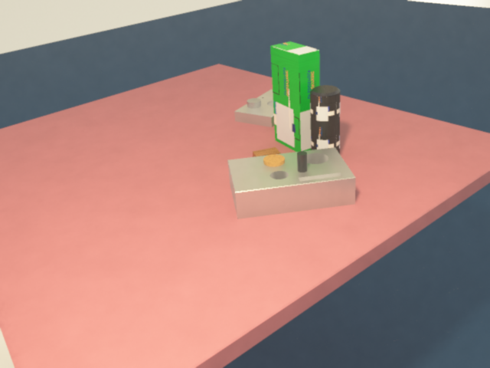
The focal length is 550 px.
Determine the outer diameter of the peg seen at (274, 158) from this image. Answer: 36 millimetres.
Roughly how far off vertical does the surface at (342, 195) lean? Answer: 0°.
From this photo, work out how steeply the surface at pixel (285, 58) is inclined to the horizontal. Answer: 90°.
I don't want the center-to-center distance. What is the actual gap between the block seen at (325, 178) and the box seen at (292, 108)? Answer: 85 millimetres.
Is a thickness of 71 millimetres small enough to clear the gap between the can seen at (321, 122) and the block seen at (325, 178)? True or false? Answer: False.
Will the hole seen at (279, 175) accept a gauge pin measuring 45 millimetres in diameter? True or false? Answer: False.
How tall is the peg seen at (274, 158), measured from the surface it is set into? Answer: 6 millimetres.
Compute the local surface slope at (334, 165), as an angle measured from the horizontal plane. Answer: 0°.
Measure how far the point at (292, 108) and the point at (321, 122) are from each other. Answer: 80 millimetres.
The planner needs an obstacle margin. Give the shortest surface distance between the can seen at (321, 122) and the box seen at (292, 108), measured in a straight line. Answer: 13 millimetres.
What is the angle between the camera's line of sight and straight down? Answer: 62°.
